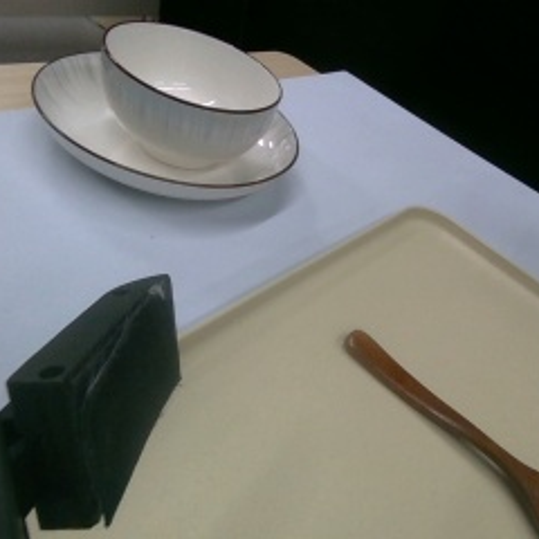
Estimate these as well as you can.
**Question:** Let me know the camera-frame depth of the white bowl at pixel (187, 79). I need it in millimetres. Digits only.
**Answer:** 357

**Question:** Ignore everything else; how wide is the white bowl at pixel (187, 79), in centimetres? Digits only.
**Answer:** 10.0

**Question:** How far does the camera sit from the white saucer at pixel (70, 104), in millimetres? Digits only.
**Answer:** 335

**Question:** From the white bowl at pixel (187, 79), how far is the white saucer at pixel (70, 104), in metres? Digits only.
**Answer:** 0.082

